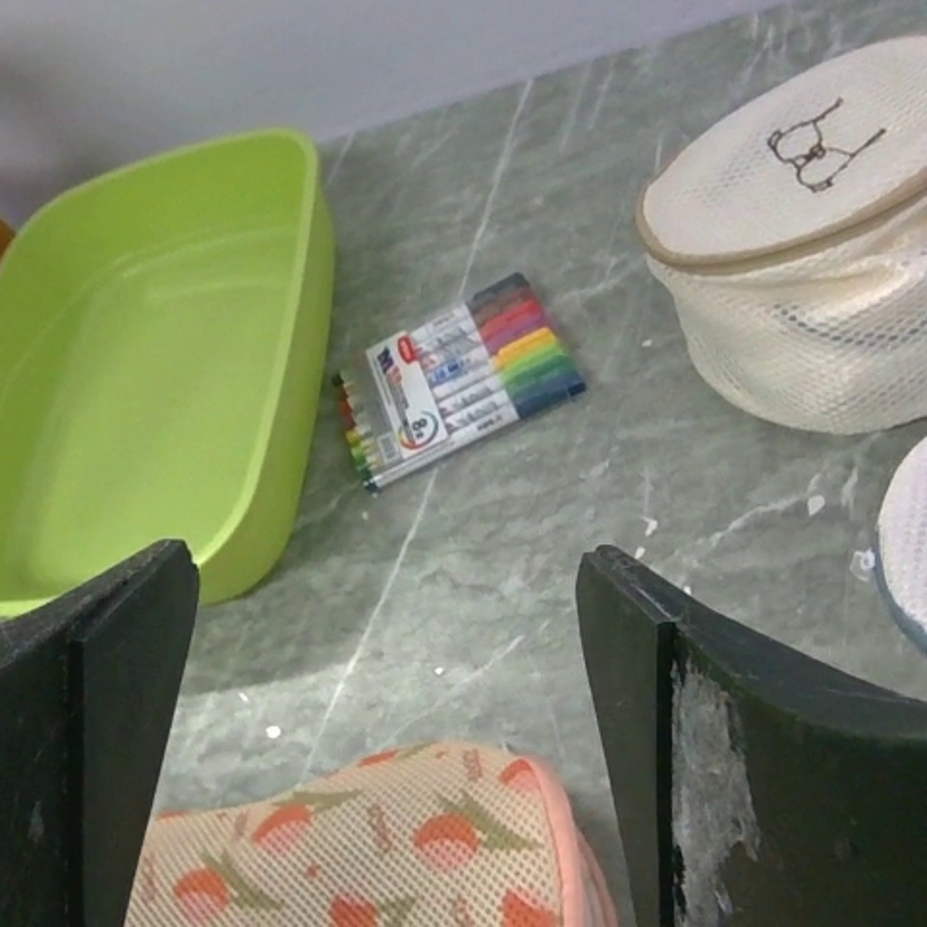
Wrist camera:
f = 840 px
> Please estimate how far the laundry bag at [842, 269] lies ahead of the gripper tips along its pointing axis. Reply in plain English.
Roughly 7.9 inches ahead of the tips.
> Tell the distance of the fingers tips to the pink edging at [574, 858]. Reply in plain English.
Looks like 8.4 inches.
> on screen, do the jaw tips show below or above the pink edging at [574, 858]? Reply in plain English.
In the camera image, the jaw tips are above the pink edging at [574, 858].
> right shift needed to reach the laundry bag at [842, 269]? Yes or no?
yes
